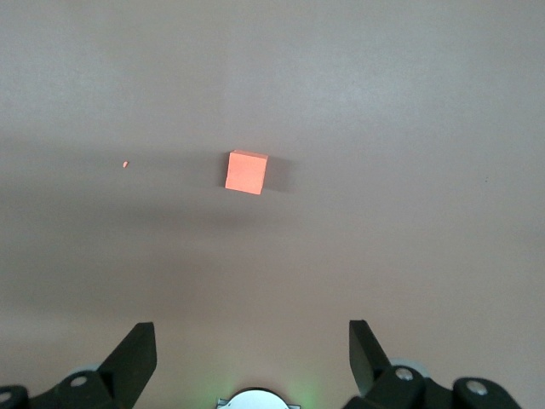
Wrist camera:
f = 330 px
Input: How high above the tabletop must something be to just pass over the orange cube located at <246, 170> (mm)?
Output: It reaches 60 mm.
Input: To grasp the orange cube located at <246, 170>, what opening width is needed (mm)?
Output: Roughly 59 mm.
